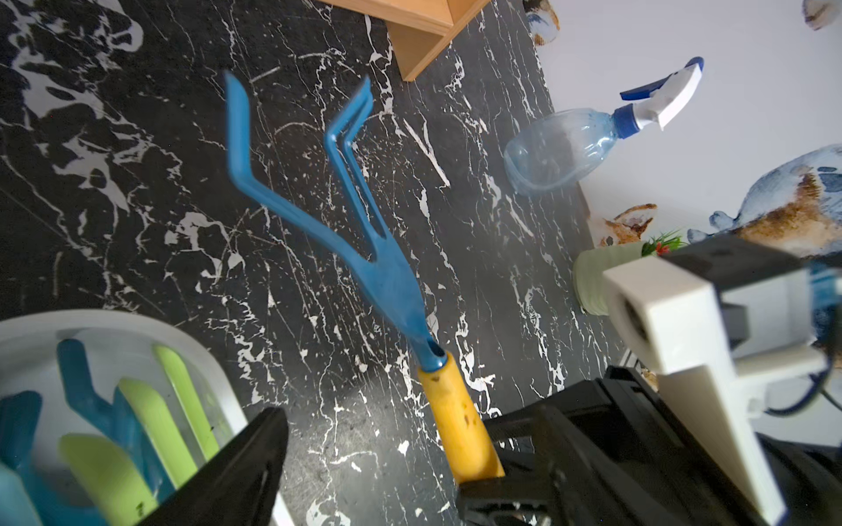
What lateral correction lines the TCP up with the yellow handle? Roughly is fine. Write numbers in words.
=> Right one inch.
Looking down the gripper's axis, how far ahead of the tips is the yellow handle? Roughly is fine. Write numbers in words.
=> One inch.
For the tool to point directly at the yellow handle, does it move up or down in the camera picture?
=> Down.
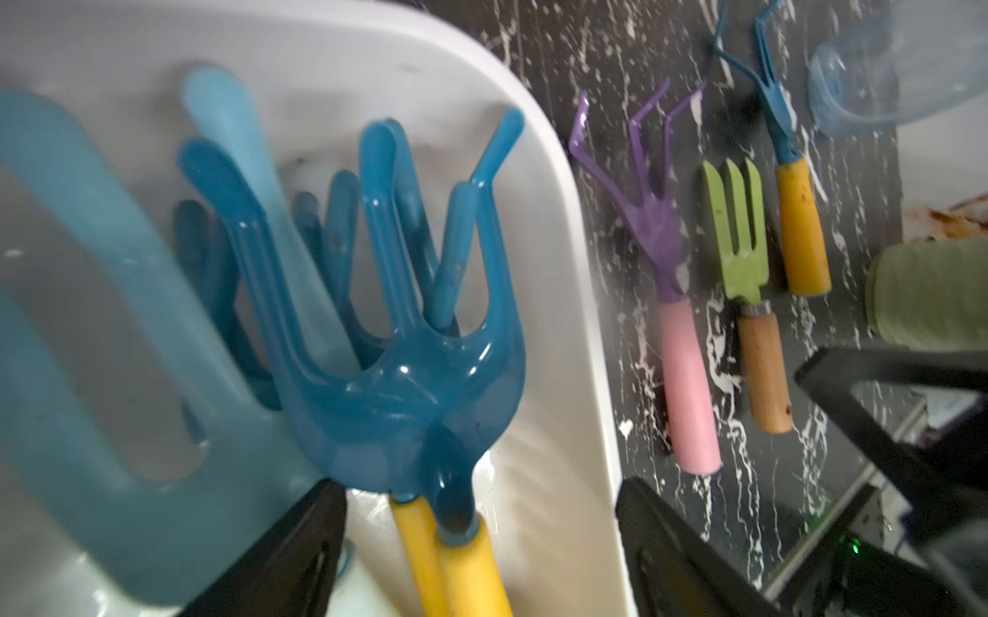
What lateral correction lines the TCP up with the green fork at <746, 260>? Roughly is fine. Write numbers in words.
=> Right seven inches.
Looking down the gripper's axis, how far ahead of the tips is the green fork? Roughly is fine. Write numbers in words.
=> Seven inches.
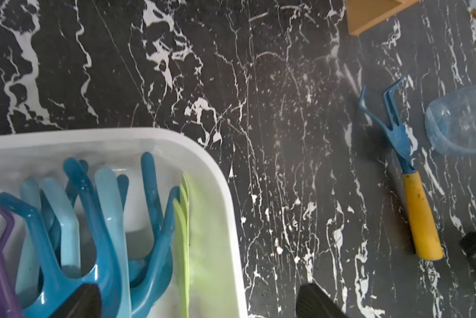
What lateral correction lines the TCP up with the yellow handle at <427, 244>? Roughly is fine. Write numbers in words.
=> Right ten inches.
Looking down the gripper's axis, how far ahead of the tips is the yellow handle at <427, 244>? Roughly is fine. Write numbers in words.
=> Six inches.
